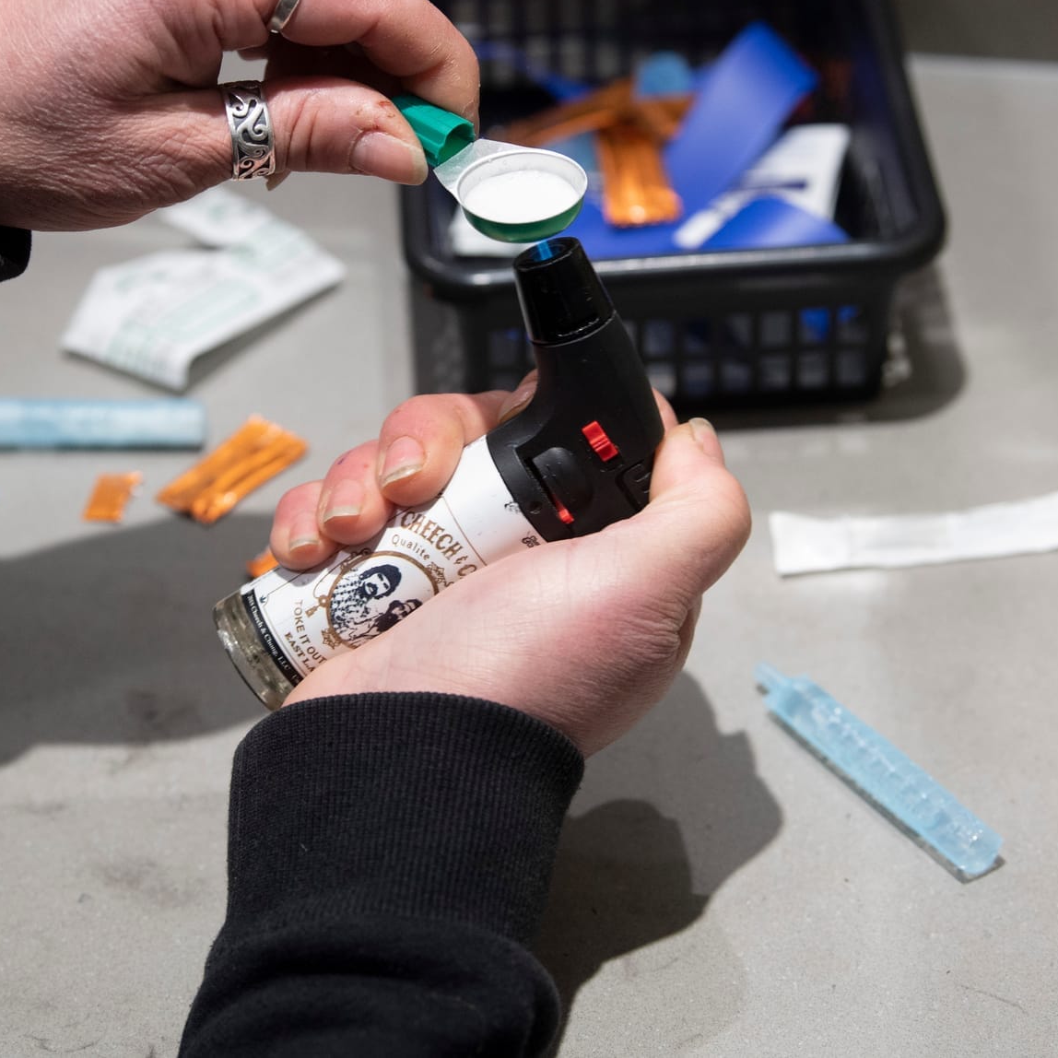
**Question:** between the black plastic basket and the white alcohol wipe packet at (948, 533) which is further from camera
**Answer:** the black plastic basket

